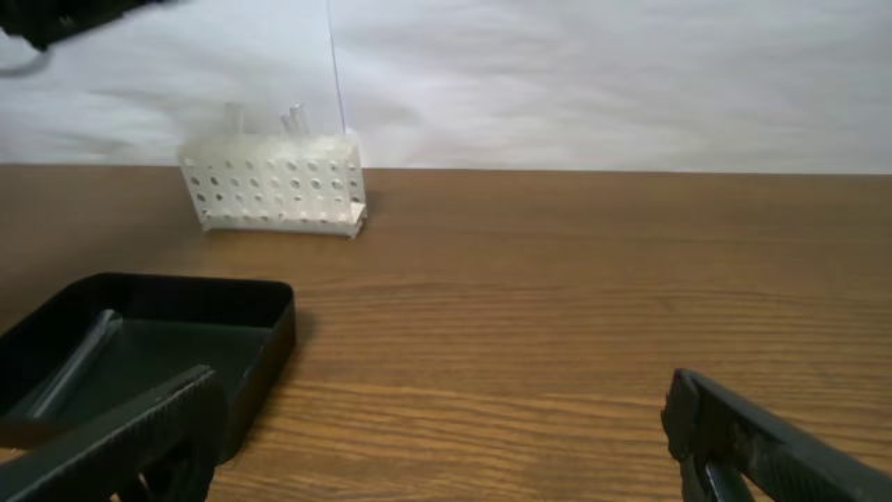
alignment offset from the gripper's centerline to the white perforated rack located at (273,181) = left: 17.9 centimeters, then down: 7.9 centimeters
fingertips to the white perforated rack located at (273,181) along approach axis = 36.5 centimeters
